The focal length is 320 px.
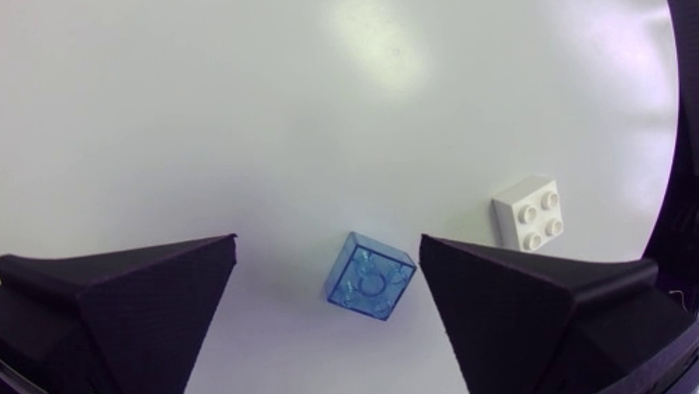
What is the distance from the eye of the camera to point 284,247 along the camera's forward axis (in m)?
0.151

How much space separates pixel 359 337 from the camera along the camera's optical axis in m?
0.165

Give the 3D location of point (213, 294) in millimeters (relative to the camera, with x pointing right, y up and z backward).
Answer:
(-45, -34, -97)

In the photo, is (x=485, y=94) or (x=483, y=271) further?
(x=485, y=94)

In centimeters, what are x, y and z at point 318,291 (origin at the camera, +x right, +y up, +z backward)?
(-1.5, -4.8, -15.7)

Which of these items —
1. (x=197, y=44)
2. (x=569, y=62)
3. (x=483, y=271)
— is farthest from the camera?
(x=569, y=62)

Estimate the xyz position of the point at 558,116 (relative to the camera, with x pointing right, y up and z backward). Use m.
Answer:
(0.123, 0.043, -0.153)

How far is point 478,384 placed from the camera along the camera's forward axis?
0.076 m

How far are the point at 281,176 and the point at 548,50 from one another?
166 mm

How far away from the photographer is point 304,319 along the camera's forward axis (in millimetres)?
160

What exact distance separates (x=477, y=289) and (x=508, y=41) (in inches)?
5.28

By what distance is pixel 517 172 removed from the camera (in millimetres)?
156

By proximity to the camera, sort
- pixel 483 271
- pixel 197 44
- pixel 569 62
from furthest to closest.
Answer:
pixel 569 62
pixel 197 44
pixel 483 271

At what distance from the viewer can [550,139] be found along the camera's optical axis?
155mm

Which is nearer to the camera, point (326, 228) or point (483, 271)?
point (483, 271)

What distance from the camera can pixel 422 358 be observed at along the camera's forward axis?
174 mm

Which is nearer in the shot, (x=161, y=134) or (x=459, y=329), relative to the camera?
(x=459, y=329)

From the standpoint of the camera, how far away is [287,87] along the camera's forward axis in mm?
136

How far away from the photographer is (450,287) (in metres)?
0.097

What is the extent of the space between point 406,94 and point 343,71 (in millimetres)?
31

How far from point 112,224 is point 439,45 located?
197 mm

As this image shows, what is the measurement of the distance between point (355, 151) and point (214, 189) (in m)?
0.069

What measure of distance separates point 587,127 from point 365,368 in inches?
7.89
